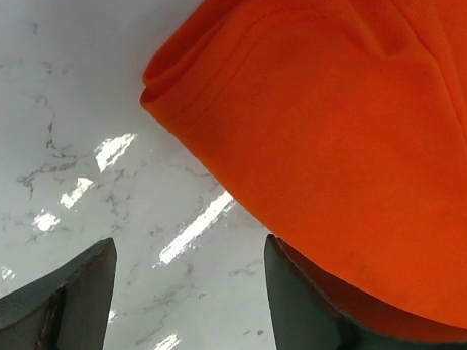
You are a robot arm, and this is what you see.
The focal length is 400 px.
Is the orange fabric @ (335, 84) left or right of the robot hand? Right.
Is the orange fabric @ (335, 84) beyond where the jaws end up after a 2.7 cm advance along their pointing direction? Yep.
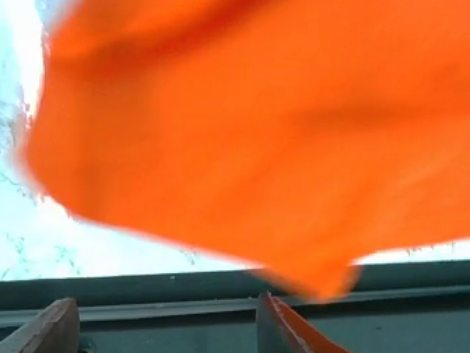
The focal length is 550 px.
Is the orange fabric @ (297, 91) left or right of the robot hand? Right.
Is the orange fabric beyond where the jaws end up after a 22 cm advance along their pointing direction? Nope.
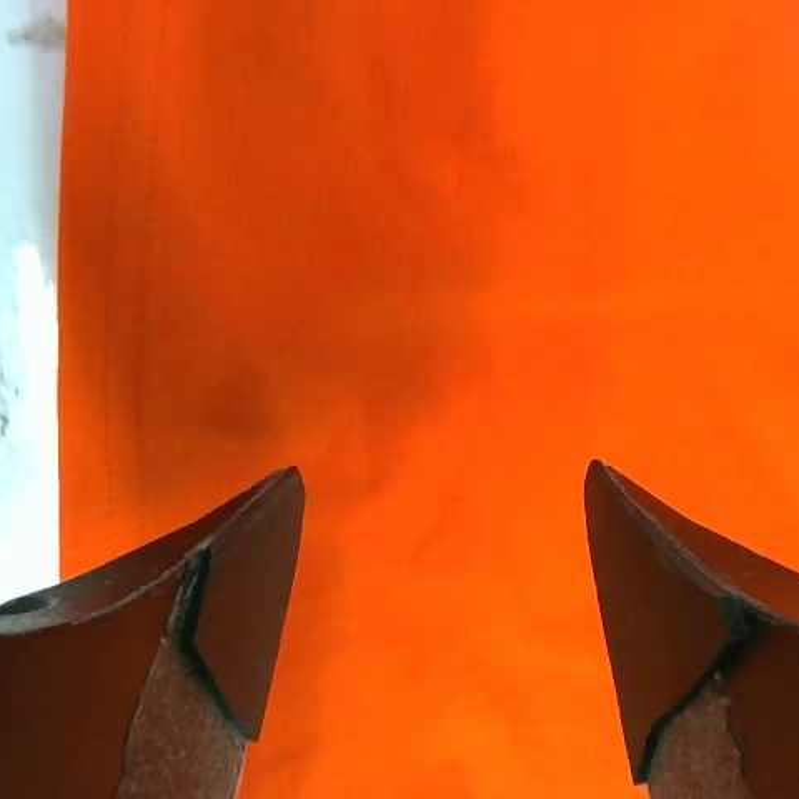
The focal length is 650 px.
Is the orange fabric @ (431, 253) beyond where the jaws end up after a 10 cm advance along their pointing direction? Nope.
